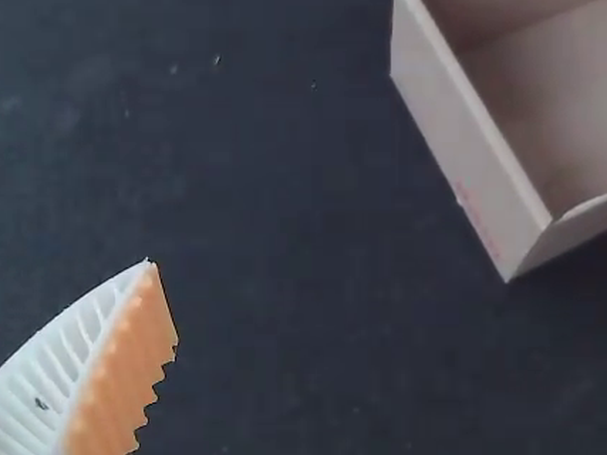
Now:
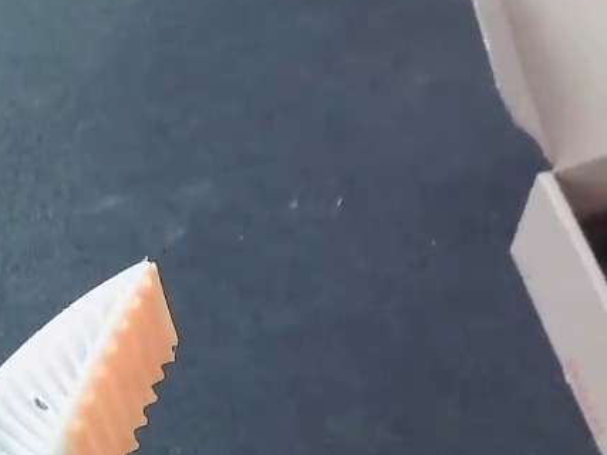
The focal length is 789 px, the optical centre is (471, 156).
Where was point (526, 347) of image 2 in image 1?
[418, 177]
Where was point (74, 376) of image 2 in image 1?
on the gripper
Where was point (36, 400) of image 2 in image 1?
on the gripper
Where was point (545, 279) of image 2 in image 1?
[423, 101]
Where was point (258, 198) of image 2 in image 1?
[140, 69]
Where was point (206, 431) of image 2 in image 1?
hidden
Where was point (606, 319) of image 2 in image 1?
[477, 128]
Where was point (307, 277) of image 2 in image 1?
[193, 138]
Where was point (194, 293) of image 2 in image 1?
[88, 174]
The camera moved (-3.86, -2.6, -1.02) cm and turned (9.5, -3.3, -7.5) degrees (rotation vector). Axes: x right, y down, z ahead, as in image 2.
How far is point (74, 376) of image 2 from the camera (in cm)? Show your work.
In image 1: it moves with the camera, so can't triangulate
Estimated depth ≈ 9.5 cm
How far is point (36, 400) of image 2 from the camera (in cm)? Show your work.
In image 1: it moves with the camera, so can't triangulate
Estimated depth ≈ 8.9 cm
